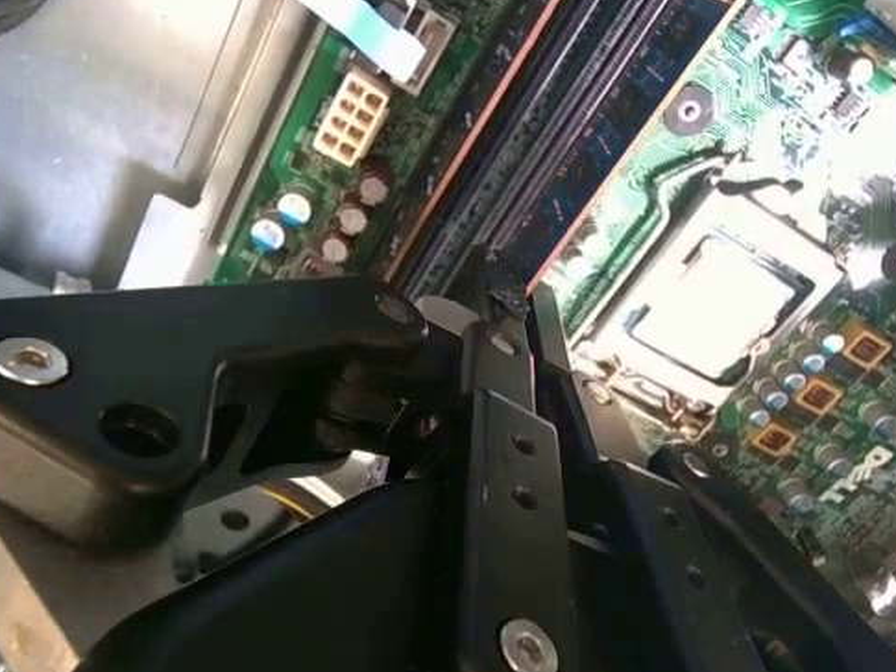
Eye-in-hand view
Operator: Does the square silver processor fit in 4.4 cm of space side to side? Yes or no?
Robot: No.
